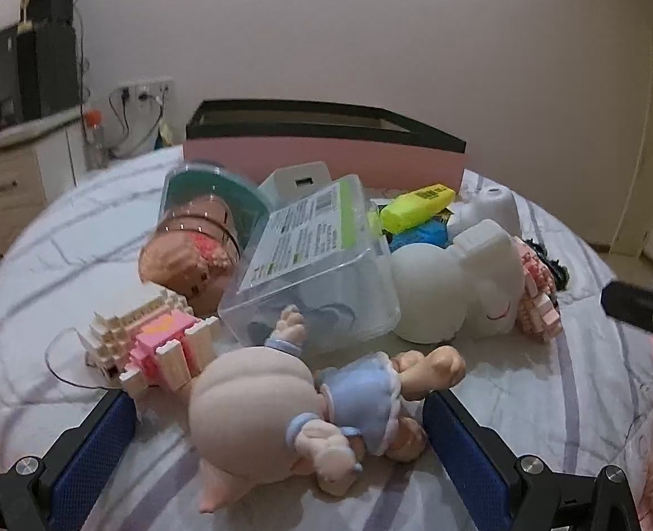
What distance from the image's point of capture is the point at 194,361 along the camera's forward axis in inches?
4.04

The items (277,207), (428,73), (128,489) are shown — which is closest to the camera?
(128,489)

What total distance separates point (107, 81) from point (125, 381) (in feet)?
4.97

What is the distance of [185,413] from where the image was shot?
0.10m

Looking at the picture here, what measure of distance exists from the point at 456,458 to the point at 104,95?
1.59 m

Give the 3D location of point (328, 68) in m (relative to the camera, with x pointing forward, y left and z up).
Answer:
(1.308, -0.035, 0.834)

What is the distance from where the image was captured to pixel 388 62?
1.35m

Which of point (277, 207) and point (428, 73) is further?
point (428, 73)

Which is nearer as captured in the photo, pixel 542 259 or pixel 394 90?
pixel 542 259

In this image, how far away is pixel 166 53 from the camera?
1097 millimetres

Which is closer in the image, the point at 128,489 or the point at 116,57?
the point at 128,489

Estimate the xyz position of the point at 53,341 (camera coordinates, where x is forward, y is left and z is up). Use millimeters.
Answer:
(112, 116, -31)

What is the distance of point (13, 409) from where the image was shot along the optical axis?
8.2 cm

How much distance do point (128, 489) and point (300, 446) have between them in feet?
0.18

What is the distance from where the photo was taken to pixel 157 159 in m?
0.36

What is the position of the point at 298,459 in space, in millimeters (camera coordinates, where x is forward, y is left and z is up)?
(79, 6, -50)

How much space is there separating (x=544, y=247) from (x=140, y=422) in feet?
1.03

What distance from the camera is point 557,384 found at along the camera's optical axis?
0.13 metres

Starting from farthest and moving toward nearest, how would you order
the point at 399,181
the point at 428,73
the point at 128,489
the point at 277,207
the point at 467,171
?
1. the point at 428,73
2. the point at 467,171
3. the point at 399,181
4. the point at 277,207
5. the point at 128,489

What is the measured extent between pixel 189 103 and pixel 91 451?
57.64 inches

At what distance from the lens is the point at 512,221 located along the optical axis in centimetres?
21.6

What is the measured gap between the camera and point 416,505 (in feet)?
0.28

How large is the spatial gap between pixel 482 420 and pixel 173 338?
0.11m
